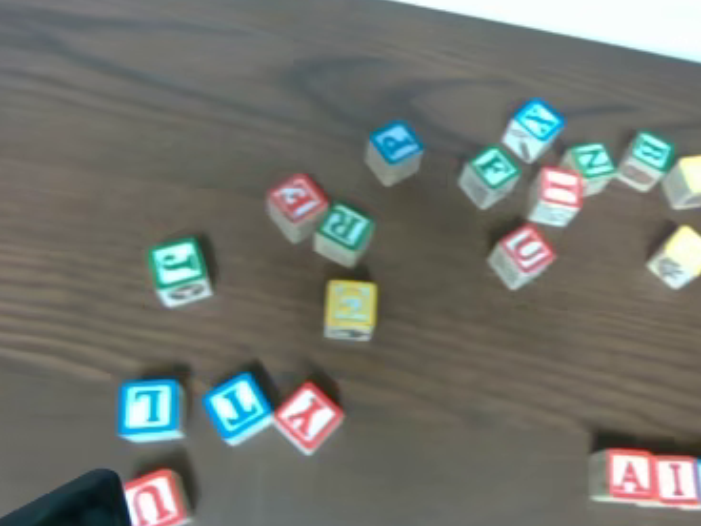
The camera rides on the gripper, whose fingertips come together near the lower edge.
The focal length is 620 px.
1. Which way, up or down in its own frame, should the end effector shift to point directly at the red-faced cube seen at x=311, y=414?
Down.
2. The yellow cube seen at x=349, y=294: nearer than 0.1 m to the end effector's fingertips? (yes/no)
No.
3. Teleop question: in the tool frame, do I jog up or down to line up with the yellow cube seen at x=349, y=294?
Down.
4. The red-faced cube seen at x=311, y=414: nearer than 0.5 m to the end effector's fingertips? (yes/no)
Yes.
